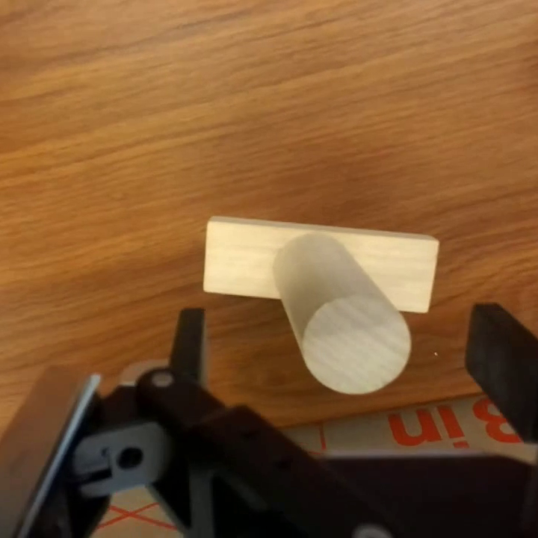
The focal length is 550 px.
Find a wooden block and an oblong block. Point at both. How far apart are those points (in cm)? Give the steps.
Wooden block: at (396, 256), depth ~ 21.0 cm
Oblong block: at (350, 327), depth ~ 15.6 cm
Difference across the image ~ 3.5 cm
Depth difference = 21.0 - 15.6 = 5.4 cm
Total distance = sqrt(difference across the image**2 + depth difference**2) = sqrt(3.5**2 + 5.4**2) = 6.4 cm
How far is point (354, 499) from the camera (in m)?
0.075
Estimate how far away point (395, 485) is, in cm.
8.9
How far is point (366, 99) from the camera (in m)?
0.241
